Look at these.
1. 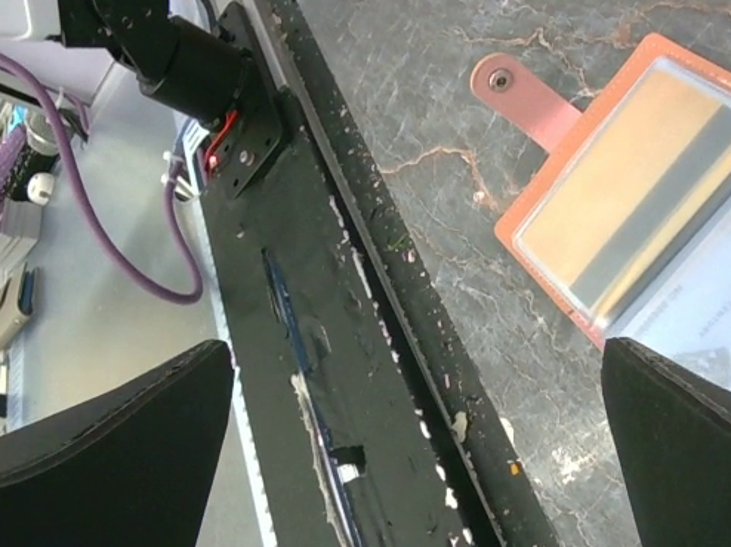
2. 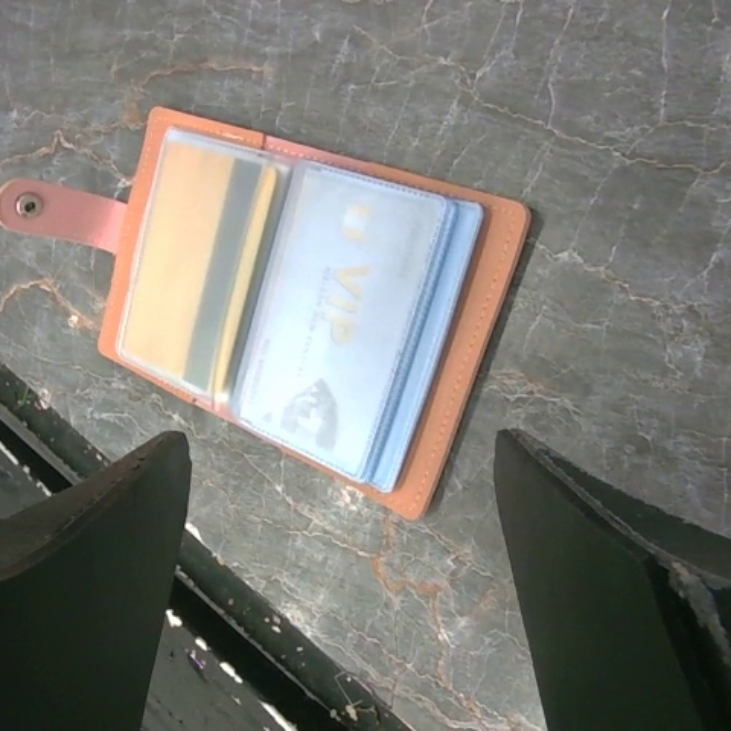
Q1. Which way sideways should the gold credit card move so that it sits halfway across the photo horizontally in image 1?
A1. Left

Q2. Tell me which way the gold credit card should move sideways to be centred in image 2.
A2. Right

